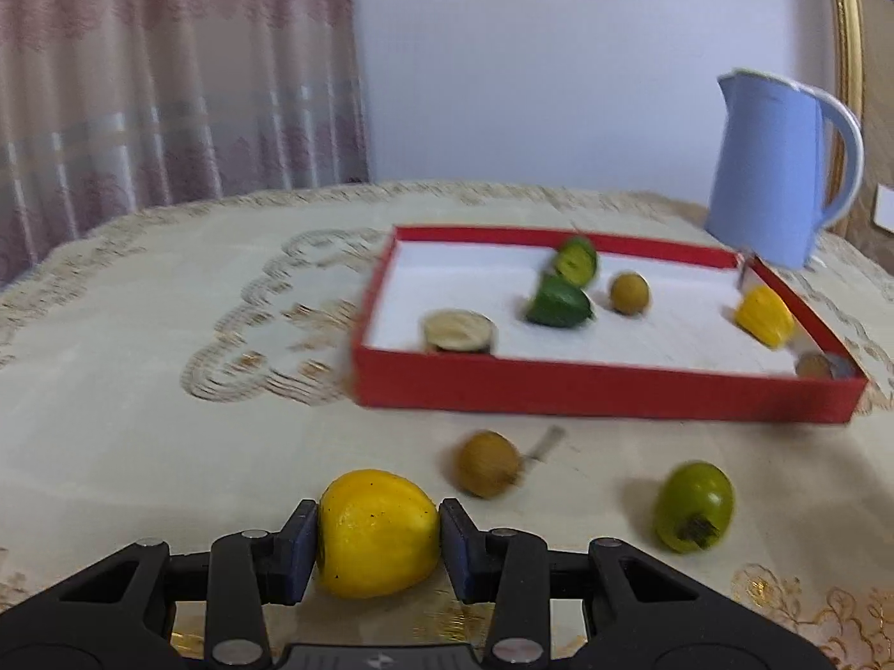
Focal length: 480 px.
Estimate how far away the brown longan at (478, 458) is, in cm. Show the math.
Physical size ≈ 2.6 cm
Edges: (462, 441), (507, 489)
Size in pixels = √((507 − 462)² + (489 − 441)²) = 66 px
Depth = focal length × physical size / size in pixels = 480 × 2.6 / 66 = 18.9 cm
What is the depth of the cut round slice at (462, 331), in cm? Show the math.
Physical size ≈ 3.5 cm
Edges: (421, 330), (495, 332)
Size in pixels = √((495 − 421)² + (332 − 330)²) = 74 px
Depth = focal length × physical size / size in pixels = 480 × 3.5 / 74 = 22.7 cm
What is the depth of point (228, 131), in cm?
90.4
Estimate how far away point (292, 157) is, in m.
1.14
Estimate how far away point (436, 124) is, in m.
1.16
